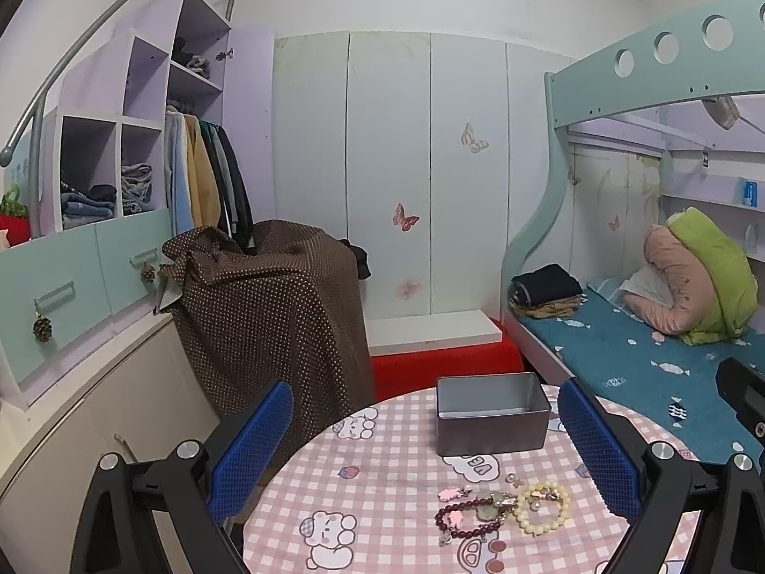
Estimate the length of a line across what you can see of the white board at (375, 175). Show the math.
True size ≈ 39.5 cm
Edge pixels: (346, 175), (429, 175)
Size in the image = 429 - 346 = 83 px
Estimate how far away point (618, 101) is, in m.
0.980
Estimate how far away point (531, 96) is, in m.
1.491
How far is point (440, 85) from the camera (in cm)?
141.9
